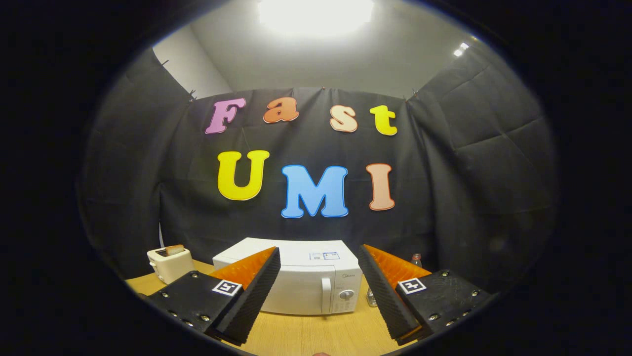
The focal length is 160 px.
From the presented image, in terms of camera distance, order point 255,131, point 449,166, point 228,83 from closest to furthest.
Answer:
point 449,166, point 255,131, point 228,83

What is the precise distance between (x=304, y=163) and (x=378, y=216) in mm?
506

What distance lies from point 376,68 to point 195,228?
2570mm

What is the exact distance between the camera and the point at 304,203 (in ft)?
2.601

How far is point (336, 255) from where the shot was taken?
417 millimetres

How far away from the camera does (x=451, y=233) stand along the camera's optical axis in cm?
58.1

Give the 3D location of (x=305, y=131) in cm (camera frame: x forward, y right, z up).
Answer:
(86.9, -8.6, 34.1)

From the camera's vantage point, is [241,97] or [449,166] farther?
[241,97]

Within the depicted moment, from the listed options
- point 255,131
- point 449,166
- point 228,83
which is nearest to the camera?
point 449,166

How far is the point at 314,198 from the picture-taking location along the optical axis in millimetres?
802

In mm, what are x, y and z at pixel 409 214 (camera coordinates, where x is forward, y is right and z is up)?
(792, 492, -194)

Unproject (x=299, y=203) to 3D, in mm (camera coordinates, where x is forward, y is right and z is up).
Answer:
(792, -102, -111)

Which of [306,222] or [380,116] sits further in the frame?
[380,116]

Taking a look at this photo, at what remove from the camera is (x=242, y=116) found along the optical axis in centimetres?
86.2

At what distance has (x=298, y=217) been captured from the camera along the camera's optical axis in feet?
2.571

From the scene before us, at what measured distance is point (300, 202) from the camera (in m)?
0.794

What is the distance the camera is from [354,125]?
90.6cm

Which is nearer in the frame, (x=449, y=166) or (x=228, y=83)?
(x=449, y=166)

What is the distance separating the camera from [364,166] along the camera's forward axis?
852 millimetres

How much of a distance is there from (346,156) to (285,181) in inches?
14.11

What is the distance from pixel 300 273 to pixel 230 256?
206 mm

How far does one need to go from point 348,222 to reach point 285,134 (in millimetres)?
649

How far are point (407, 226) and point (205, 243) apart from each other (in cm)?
111.9
